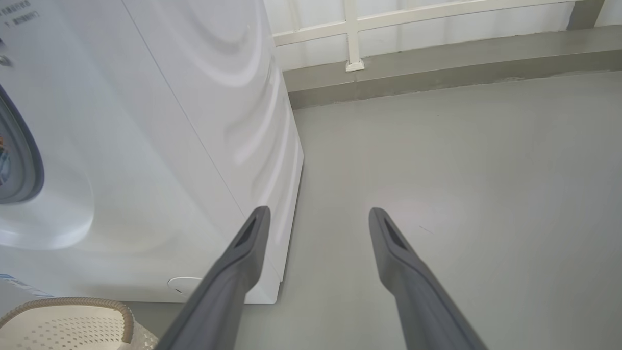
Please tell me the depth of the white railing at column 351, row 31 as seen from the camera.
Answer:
79.9 cm
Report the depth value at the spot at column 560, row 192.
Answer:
44.3 cm
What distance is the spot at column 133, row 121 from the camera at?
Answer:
17.5 cm
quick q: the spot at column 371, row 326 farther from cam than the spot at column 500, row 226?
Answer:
No
